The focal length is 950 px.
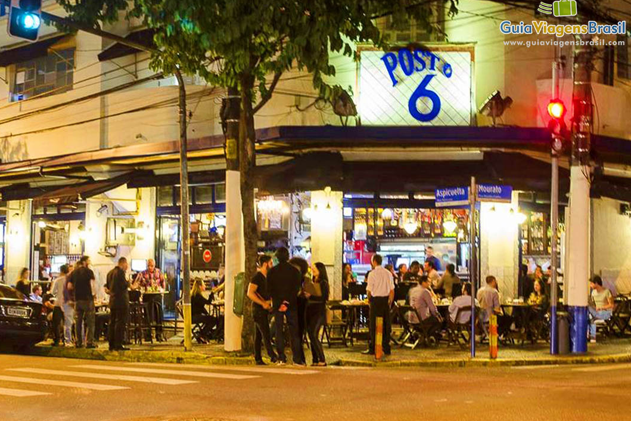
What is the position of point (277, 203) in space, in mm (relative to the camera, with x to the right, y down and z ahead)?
(-952, -171, 23695)

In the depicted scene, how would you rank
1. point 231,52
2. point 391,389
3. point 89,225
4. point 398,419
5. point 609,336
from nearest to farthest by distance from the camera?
point 398,419 < point 391,389 < point 231,52 < point 609,336 < point 89,225

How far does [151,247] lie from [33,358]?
890 centimetres

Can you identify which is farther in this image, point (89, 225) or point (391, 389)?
point (89, 225)

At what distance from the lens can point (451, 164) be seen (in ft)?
77.4

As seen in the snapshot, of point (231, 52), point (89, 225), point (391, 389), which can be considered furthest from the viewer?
point (89, 225)

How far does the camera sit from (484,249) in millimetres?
23216

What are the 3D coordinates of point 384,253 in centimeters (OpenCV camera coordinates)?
(178, 110, 2443)

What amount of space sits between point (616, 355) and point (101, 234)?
15.4m

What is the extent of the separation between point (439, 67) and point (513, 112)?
2.14 metres

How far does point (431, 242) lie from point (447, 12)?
5.77 metres

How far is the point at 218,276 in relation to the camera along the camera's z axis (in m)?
24.2

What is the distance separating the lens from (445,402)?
11.0 m

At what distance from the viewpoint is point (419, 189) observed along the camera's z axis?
23.0 m

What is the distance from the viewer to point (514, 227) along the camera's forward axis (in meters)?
23.3

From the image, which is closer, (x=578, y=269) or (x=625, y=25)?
(x=578, y=269)

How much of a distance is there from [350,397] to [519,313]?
33.7 feet

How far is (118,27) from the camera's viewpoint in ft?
91.5

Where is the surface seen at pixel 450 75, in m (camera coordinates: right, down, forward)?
(3.30, -3.31, 23.29)

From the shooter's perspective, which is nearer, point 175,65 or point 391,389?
point 391,389

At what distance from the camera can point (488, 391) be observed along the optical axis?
39.5 ft

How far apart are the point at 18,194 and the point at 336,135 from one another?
12499mm

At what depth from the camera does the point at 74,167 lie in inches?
1074
